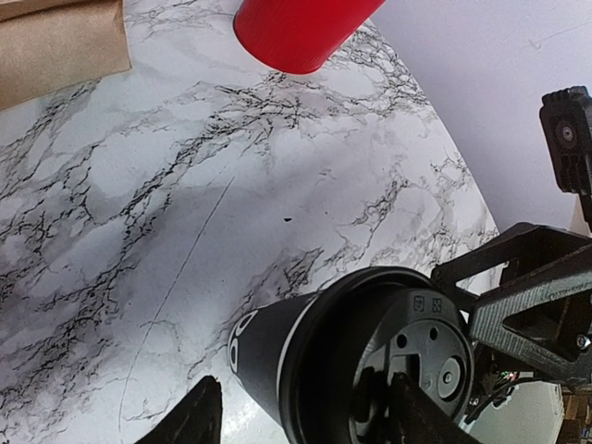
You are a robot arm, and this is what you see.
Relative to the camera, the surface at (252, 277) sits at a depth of 21 centimeters.
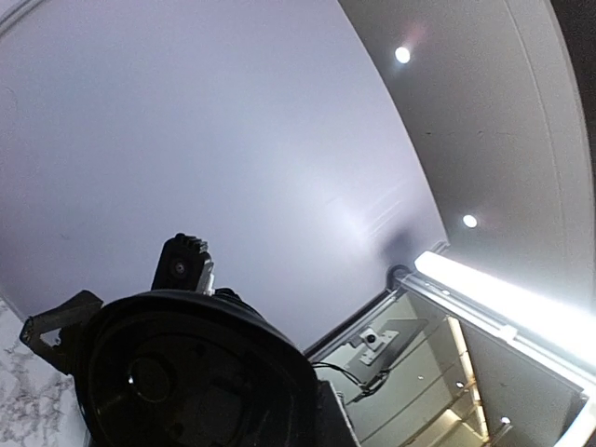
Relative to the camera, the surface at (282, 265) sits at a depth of 68 centimeters.
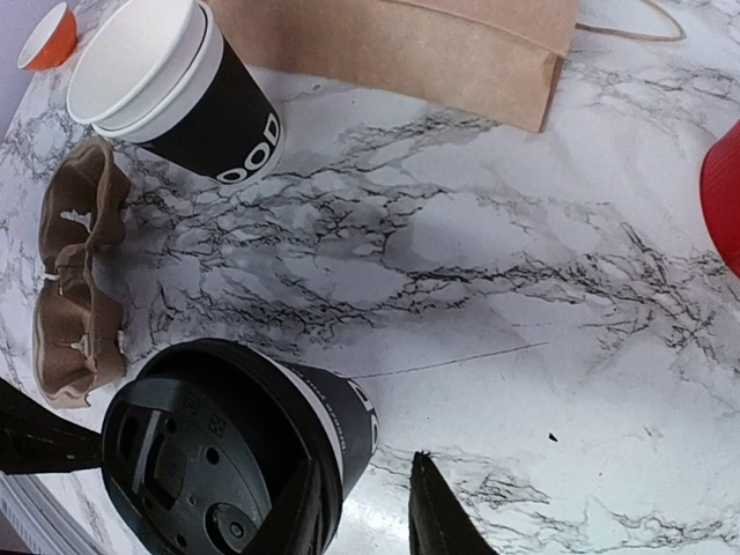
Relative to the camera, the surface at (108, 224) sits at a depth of 27 centimeters.
